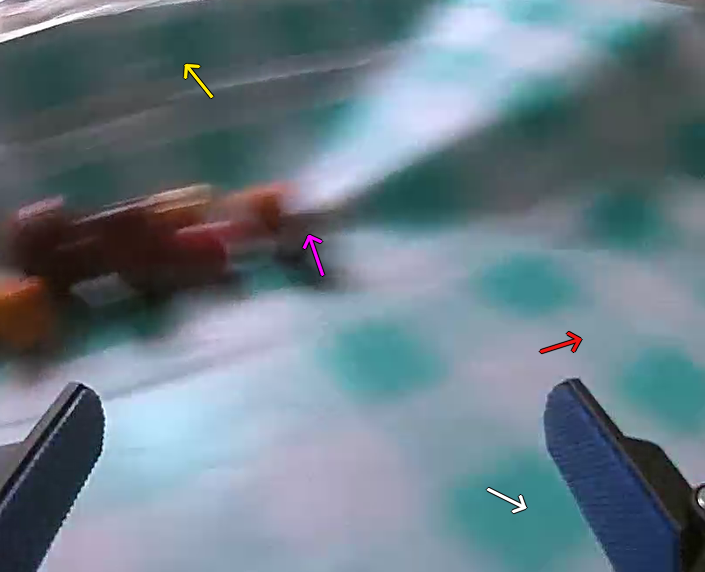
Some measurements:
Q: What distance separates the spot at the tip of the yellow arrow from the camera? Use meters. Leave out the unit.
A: 0.395
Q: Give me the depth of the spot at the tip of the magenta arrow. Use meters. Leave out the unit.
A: 0.365
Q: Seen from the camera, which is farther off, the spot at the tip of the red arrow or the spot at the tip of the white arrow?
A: spot at the tip of the red arrow
